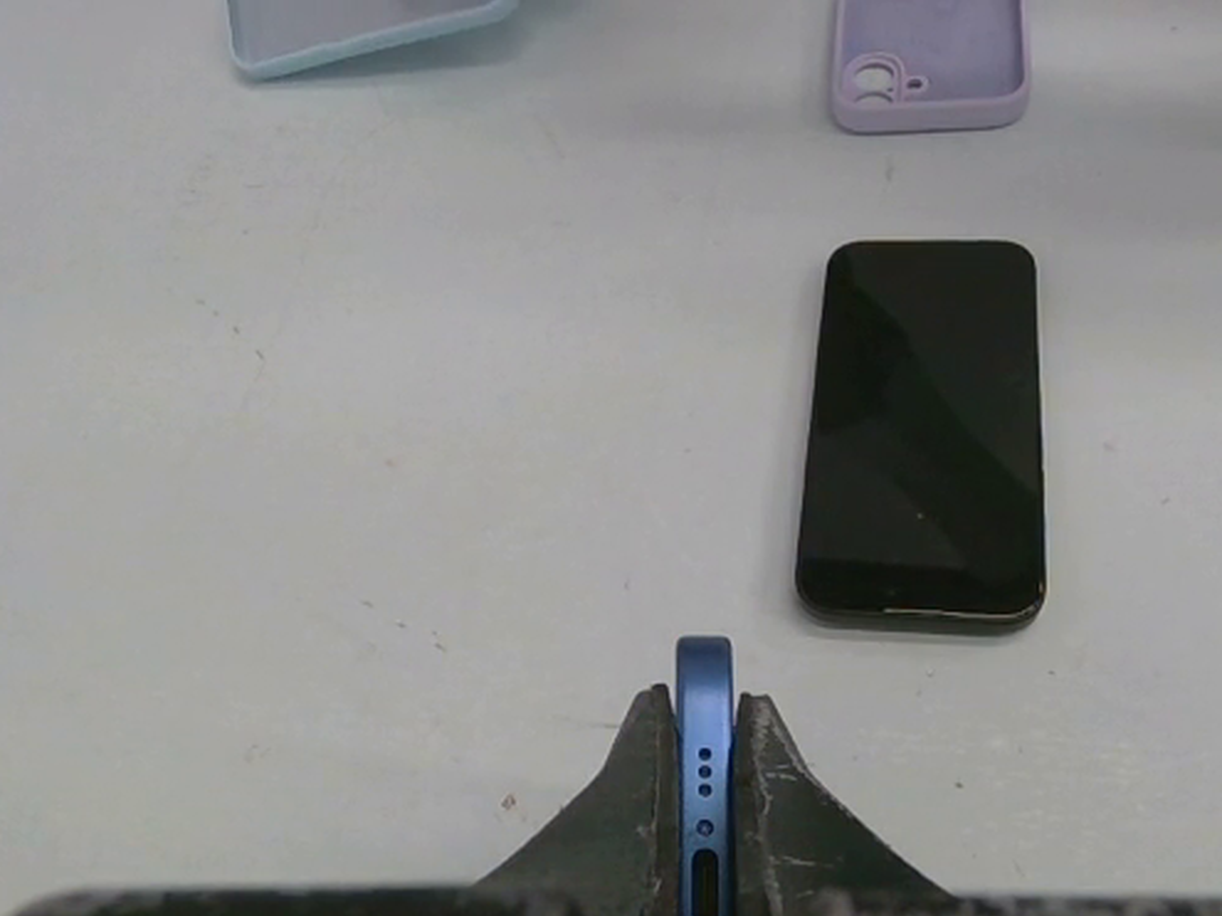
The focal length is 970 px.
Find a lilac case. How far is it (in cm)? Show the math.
Location: (919, 60)
Endpoints: (833, 65), (1028, 65)
Span in the image = 1028 - 833 = 195 px
Physical span: about 7.6 cm
Distance from the camera = focal length * physical span / span in the image = 970 * 7.6 / 195 = 37.8 cm
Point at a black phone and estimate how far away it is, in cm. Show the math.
Location: (924, 529)
Endpoints: (810, 434), (1040, 434)
Span in the image = 1040 - 810 = 230 px
Physical span: about 7.0 cm
Distance from the camera = focal length * physical span / span in the image = 970 * 7.0 / 230 = 29.5 cm
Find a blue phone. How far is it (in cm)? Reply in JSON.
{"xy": [704, 665], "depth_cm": 13.0}
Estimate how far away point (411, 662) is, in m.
0.30
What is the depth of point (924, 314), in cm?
32.1
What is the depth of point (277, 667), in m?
0.31
